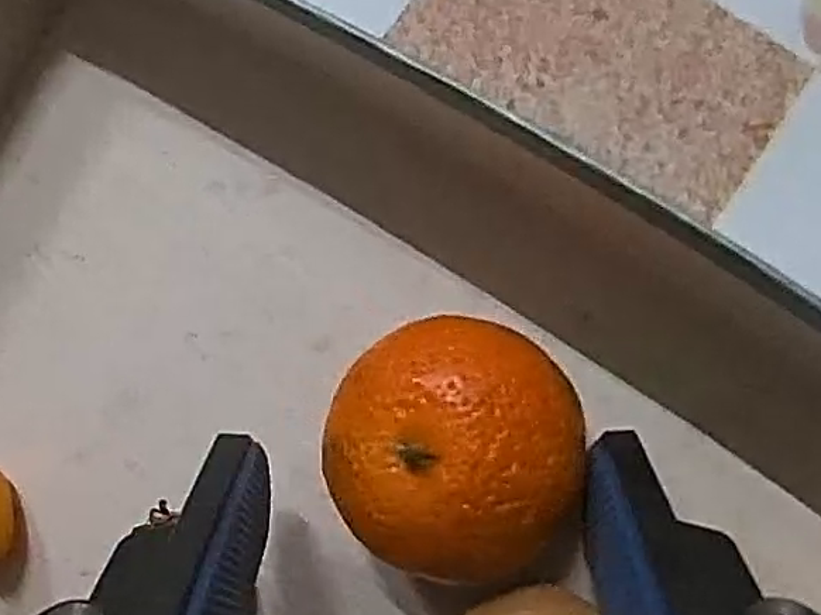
> Where along the depth axis is the small orange near (454, 426), counting from the camera? Round it.
10 centimeters
> What's the grasp width for the small orange near (454, 426)? Round it.
3 centimeters
